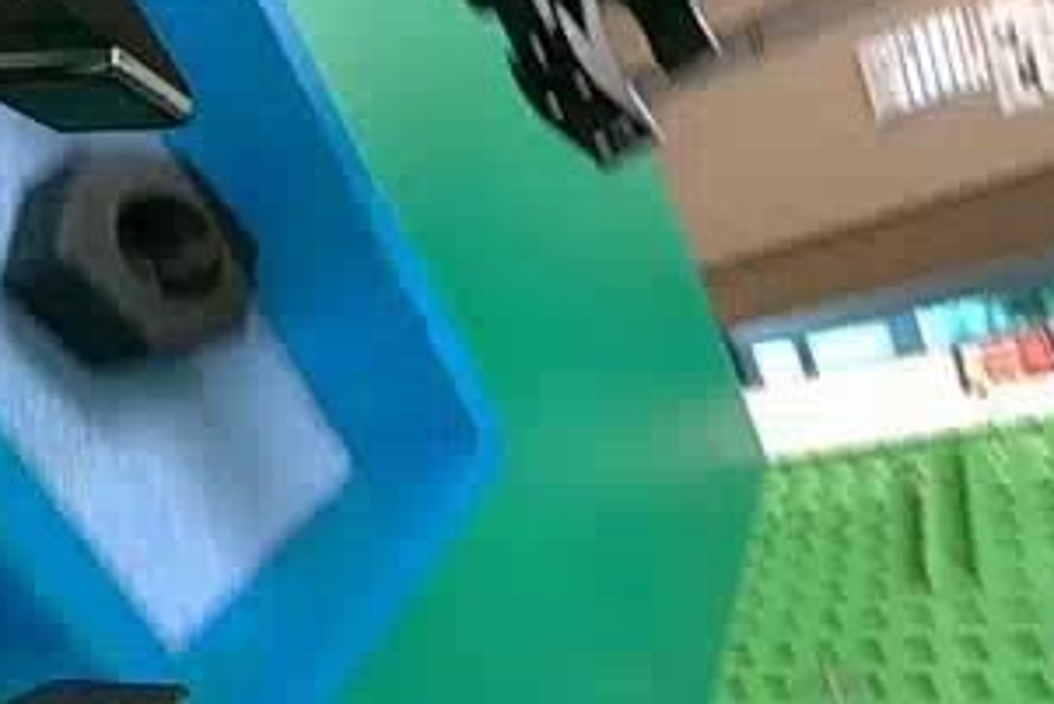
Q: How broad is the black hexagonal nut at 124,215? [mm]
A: 113 millimetres
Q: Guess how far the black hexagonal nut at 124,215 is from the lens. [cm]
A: 34.5 centimetres
